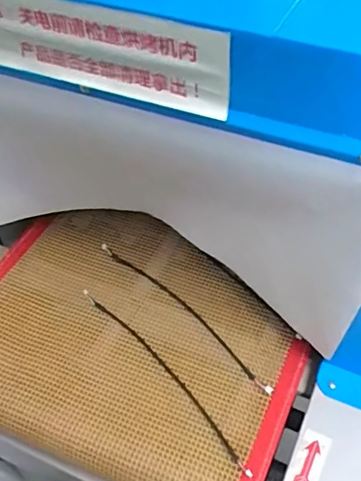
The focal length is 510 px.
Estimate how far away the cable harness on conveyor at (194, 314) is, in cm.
60.4
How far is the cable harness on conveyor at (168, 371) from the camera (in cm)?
55.4
